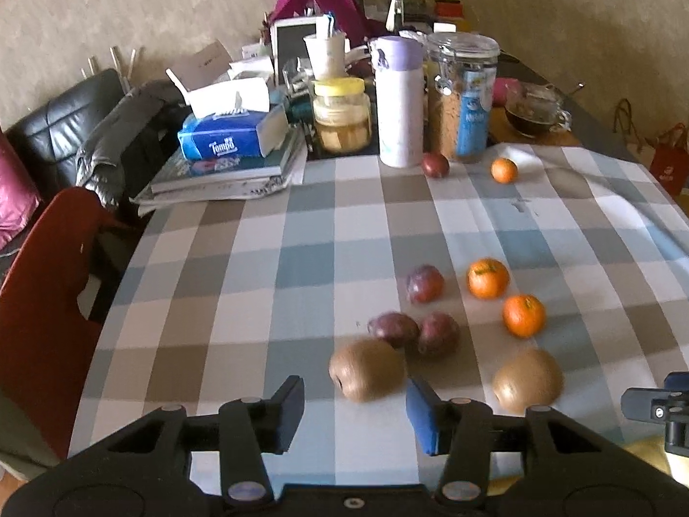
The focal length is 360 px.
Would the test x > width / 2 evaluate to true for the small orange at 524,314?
yes
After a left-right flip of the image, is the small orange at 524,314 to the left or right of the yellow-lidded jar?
left
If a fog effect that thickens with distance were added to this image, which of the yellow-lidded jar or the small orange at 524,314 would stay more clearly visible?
the small orange
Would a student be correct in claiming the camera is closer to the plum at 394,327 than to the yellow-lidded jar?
yes
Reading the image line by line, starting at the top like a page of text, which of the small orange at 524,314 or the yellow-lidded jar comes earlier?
the yellow-lidded jar
